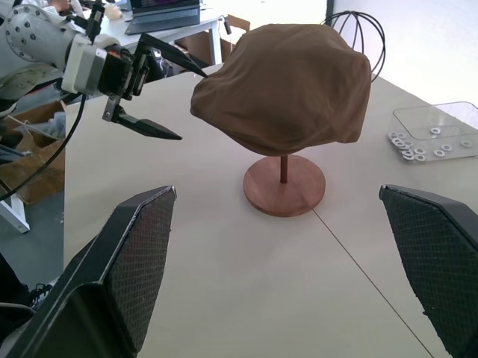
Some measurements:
Comparing the hat stand at 284,186 with the cap at 287,85, the object at greater depth is the hat stand.
In reality, the cap at 287,85 is 8.4 inches wide.
